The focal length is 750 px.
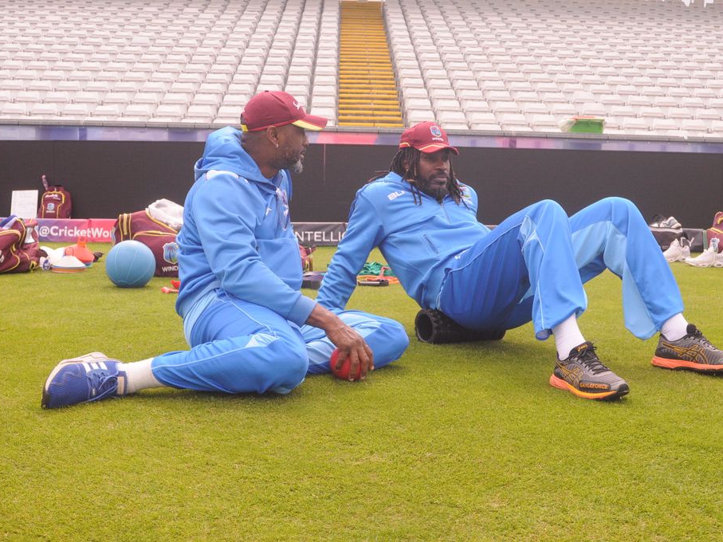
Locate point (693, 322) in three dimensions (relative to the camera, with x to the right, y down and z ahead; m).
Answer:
(1.81, 0.28, 4.03)

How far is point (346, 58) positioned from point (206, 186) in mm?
13783

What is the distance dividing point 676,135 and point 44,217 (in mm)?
8017

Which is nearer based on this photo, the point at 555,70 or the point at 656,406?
the point at 656,406

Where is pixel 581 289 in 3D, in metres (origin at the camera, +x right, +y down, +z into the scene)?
(0.74, 0.06, 2.49)

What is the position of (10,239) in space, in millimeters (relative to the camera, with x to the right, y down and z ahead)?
(-2722, -245, 5860)

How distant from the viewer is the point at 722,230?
782 centimetres

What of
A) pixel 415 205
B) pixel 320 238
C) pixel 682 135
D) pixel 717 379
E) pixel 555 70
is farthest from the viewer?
pixel 555 70

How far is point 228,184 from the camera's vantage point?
8.26 feet

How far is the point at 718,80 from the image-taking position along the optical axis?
1402 centimetres

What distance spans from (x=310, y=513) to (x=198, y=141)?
809cm

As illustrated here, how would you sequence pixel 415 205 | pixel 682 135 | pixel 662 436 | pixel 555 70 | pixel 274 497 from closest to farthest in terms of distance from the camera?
pixel 274 497 → pixel 662 436 → pixel 415 205 → pixel 682 135 → pixel 555 70

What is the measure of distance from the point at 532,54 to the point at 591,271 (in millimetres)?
13105

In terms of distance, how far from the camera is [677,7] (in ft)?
65.3

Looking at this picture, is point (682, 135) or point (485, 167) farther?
point (682, 135)

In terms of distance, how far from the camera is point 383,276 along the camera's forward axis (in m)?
5.91

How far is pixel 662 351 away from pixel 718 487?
3.89 ft

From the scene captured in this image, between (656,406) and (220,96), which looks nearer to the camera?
(656,406)

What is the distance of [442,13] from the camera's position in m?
18.2

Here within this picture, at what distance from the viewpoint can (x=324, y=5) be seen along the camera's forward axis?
19.4m

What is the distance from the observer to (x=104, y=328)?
368 centimetres

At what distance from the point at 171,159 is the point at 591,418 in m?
7.71

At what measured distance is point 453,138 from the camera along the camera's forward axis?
938 cm
